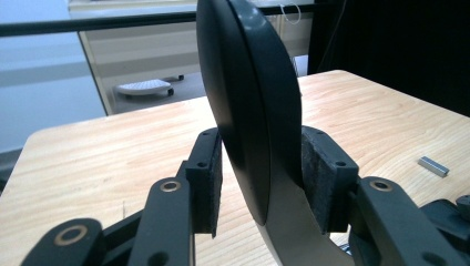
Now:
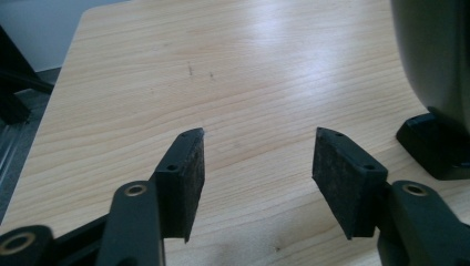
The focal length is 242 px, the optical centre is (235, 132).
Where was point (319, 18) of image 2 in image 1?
hidden
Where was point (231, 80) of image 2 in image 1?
hidden
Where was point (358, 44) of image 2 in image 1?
hidden
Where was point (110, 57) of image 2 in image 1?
[48, 196]
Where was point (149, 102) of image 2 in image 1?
hidden
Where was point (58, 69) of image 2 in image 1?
out of view
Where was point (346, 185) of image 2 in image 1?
on the gripper
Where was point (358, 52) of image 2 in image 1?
hidden
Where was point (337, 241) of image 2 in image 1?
out of view
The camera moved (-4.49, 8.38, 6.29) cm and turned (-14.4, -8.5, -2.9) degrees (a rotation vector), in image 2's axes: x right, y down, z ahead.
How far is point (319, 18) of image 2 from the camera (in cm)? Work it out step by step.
In image 1: hidden, so can't triangulate
Depth by eye ≈ 33.6 cm
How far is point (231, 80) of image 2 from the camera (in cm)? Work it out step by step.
In image 1: hidden, so can't triangulate
Depth by eye ≈ 25.1 cm
